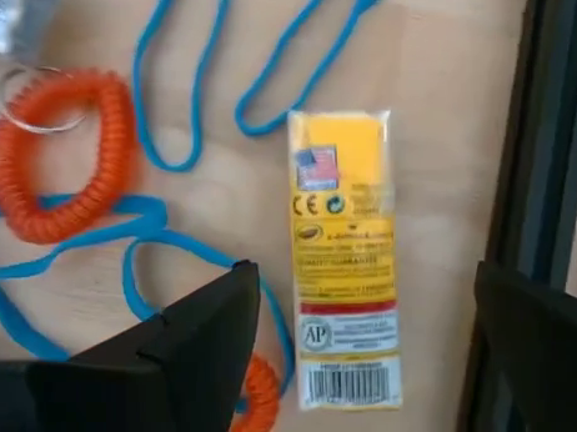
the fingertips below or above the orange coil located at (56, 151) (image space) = below
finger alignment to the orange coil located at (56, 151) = left: 10.0 cm; up: 2.7 cm
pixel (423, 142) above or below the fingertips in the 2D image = above
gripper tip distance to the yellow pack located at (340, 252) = 1.7 cm
